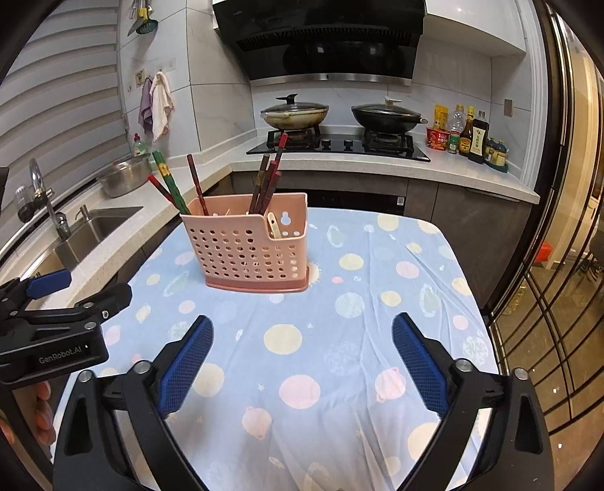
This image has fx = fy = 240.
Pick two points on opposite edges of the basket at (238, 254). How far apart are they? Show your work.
Physical span ≈ 15.8 cm
Opposite edges: (243, 194), (246, 291)
Span in pixels = √((246 − 243)² + (291 − 194)²) = 97 px
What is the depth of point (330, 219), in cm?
52.9
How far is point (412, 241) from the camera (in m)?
0.469
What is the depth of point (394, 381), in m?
0.245
